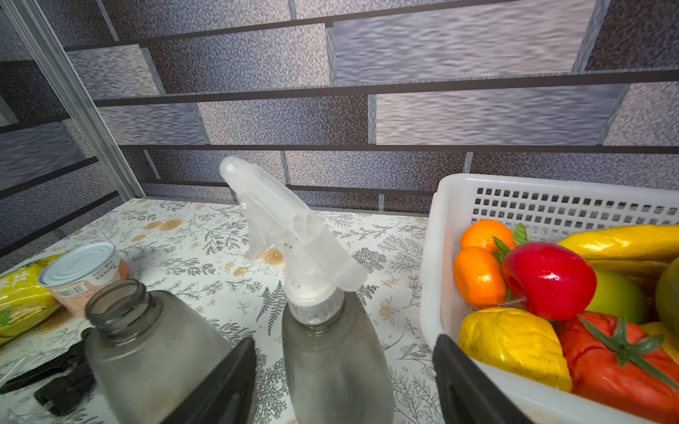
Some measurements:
Prompt: Determine the axial distance between the fingertips and the white nozzle at column 289, row 235.
Response: Measured along the approach axis, the fingertips are short of the white nozzle at column 289, row 235 by 2.8 centimeters.

Prompt: left/right distance from the fingertips to the white nozzle at column 289, row 235
Response: Lining my fingers up with the white nozzle at column 289, row 235 takes a sideways move of 2.5 centimeters to the left.

Prompt: What is the up/down distance the TCP must travel in the tool frame to align with the white nozzle at column 289, row 235?
Response: Measured in the wrist cam image, the white nozzle at column 289, row 235's vertical distance from the end effector's aim line is 3.2 centimeters up.

